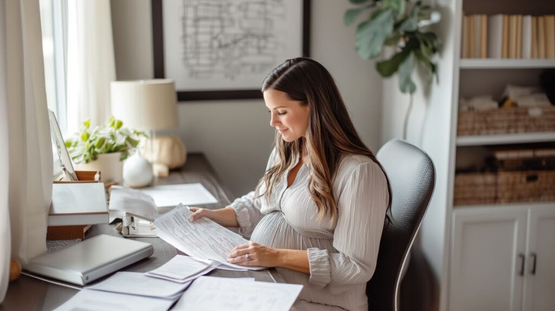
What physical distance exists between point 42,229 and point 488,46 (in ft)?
6.95

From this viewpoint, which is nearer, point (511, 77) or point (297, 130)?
point (297, 130)

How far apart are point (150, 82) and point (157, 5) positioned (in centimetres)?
55

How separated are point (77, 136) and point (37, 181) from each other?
0.85 metres

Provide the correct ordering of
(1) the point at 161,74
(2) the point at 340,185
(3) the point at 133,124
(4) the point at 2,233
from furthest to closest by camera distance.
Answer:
(1) the point at 161,74
(3) the point at 133,124
(2) the point at 340,185
(4) the point at 2,233

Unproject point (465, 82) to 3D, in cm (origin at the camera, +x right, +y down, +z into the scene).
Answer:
(94, -37, 279)

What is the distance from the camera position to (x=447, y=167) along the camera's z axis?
2.51 m

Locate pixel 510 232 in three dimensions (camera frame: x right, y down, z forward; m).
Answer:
(1.10, 0.36, 2.63)

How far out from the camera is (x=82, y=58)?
2443 mm

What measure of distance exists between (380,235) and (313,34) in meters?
1.83

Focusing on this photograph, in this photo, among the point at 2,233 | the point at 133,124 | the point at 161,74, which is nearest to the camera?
the point at 2,233

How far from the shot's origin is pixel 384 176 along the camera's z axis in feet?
4.80

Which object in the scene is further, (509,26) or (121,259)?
(509,26)

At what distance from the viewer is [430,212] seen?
2.70 m

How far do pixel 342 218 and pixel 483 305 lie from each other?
159 cm

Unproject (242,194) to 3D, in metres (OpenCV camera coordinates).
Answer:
(-0.20, 0.22, 3.12)

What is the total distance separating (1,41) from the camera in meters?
1.11

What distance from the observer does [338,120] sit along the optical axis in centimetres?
152

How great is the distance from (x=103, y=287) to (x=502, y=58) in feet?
6.90

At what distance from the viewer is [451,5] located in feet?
7.95

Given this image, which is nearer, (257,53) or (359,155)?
(359,155)

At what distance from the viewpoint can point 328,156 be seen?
153 centimetres

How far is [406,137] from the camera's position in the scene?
2959 millimetres
